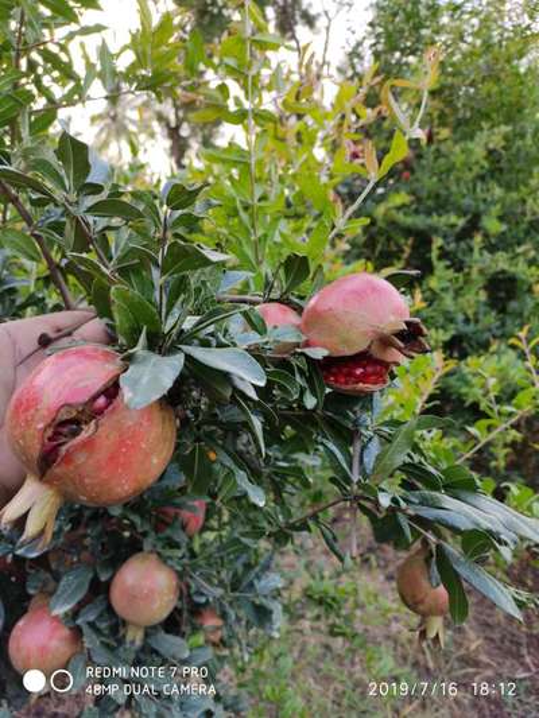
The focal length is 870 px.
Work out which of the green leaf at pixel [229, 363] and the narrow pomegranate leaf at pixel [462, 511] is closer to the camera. green leaf
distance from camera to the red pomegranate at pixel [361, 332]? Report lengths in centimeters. 53.1
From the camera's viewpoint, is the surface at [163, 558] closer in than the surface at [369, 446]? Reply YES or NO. NO
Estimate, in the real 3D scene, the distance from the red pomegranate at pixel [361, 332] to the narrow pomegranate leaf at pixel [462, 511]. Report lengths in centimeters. 14.0
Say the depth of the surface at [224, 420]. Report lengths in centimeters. 57.5
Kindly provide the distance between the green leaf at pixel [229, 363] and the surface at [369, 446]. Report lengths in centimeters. 17.5
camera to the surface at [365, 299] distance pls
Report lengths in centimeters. 53.4
